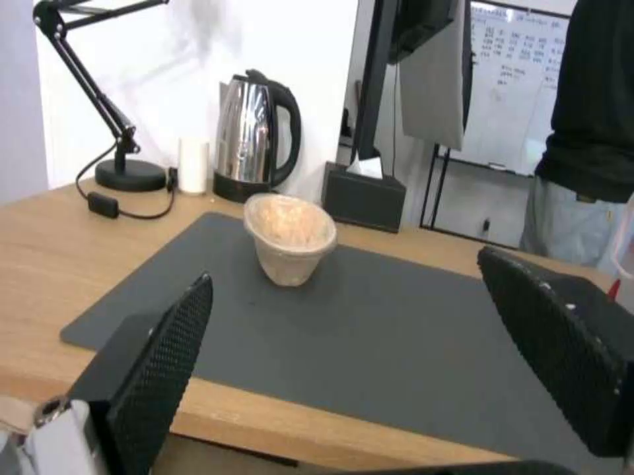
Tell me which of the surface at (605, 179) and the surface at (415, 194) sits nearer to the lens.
That's the surface at (605, 179).
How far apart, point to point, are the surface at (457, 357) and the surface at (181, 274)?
Straight line: 38.5 cm.
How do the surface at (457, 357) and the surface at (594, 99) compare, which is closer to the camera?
The surface at (457, 357) is closer.
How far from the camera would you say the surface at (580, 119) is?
104.7 cm.
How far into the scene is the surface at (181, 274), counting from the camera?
Its depth is about 45.3 cm.
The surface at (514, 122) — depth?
260.4 cm from the camera.
